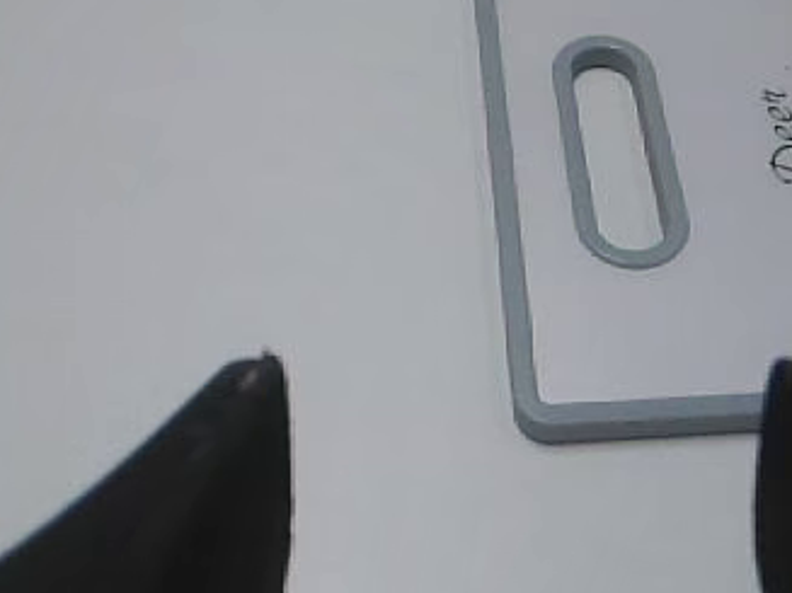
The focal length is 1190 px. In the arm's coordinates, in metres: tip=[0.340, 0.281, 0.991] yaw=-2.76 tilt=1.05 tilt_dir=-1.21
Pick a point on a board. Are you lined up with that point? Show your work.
Board: at (519, 194)
Spot straight below the gripper: below the image
Offset right in the image ≈ 0.011 m
Offset up in the image ≈ 0.209 m
Image right, in the arm's axes = (cos(yaw), sin(yaw)) = (cos(-2.76), sin(-2.76)) = (-0.928, -0.372)
Image up, in the arm's axes = (-sin(yaw), cos(yaw)) = (0.372, -0.928)
Move = offset right × image right + offset up × image up = 0.011 × (-0.928, -0.372) + 0.209 × (0.372, -0.928) = (0.068, -0.198) m
New position = tip + move = (0.340, 0.281) + (0.068, -0.198) = (0.408, 0.083) m
Distance to move = √(0.068² + (-0.198)²) = 0.209 m
Lined up (within 0.02 m)? 0.209 ≥ 0.02, so no
